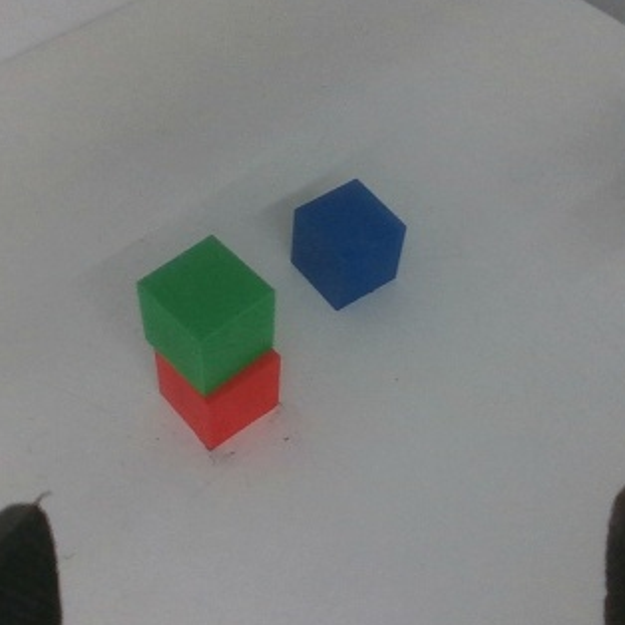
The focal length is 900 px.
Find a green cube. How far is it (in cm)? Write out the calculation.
Pixel: (208, 301)
Endpoints: (169, 261), (246, 365)
Span in the image = √((246 − 169)² + (365 − 261)²) = 129 px
Real span ≈ 6.7 cm
Distance = focal length × real span ÷ span in the image = 900 × 6.7 ÷ 129 = 46.7 cm
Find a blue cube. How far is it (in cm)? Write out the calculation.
Pixel: (349, 231)
Endpoints: (310, 201), (384, 284)
Span in the image = √((384 − 310)² + (284 − 201)²) = 111 px
Real span ≈ 7.0 cm
Distance = focal length × real span ÷ span in the image = 900 × 7.0 ÷ 111 = 56.8 cm
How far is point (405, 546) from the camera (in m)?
0.48
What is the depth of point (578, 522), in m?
0.49
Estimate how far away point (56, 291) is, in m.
0.56
